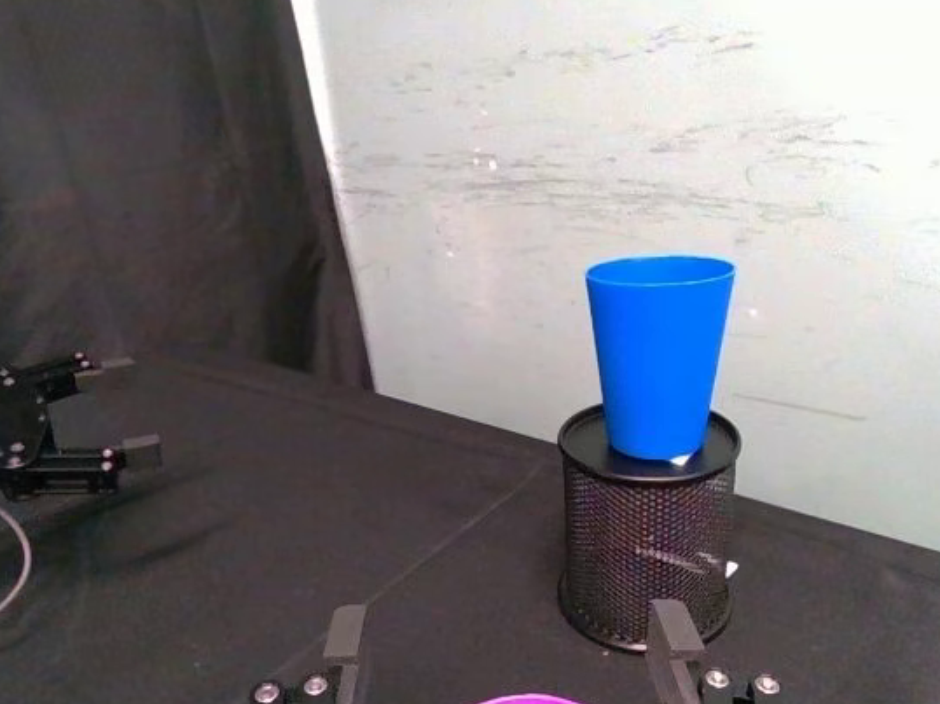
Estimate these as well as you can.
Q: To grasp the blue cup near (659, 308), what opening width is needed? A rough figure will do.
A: around 5 centimeters
